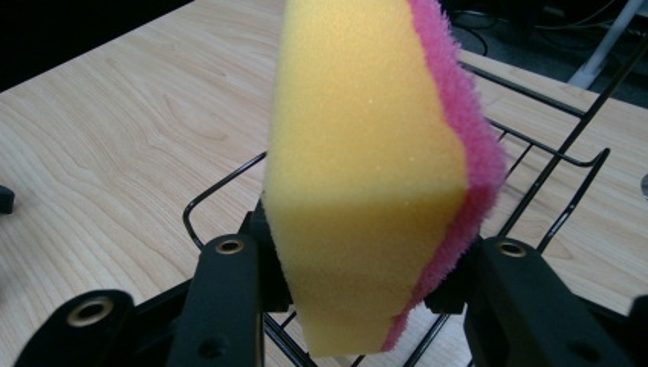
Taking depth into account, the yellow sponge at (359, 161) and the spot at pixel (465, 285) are 6 cm apart.
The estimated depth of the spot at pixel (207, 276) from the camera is 6 cm.
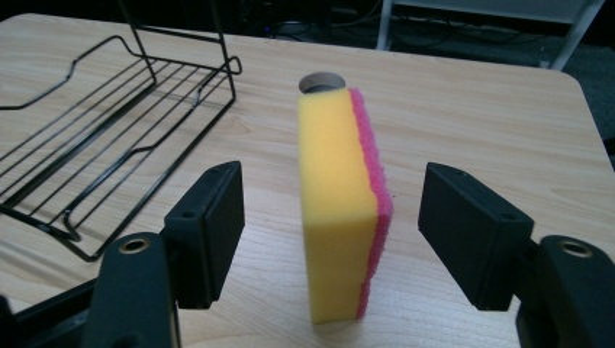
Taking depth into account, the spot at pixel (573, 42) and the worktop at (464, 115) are 129 cm apart.
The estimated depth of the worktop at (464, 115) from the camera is 29 cm.
